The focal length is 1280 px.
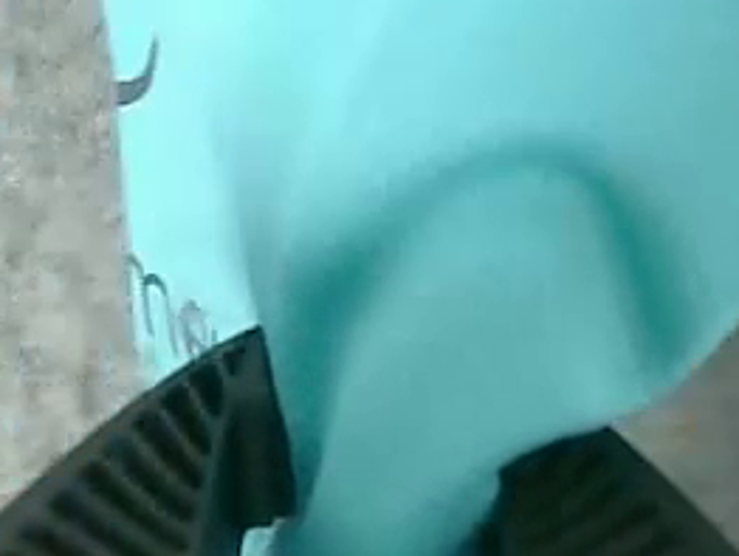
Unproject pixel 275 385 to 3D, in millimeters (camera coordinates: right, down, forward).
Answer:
(-9, 10, 121)

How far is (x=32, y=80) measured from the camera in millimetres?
275

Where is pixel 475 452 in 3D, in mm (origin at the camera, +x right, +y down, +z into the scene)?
(9, 15, 109)

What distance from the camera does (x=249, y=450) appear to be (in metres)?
0.119

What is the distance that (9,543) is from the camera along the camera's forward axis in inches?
3.87

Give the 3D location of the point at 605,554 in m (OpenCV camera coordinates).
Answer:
(0.018, 0.021, 0.099)

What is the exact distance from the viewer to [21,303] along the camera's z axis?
0.282 m

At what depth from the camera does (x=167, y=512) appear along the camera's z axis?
10.5 centimetres

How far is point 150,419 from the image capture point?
0.115 m

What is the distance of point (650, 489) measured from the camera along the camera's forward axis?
106 millimetres

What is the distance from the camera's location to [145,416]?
0.378 ft

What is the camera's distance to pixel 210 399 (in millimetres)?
120
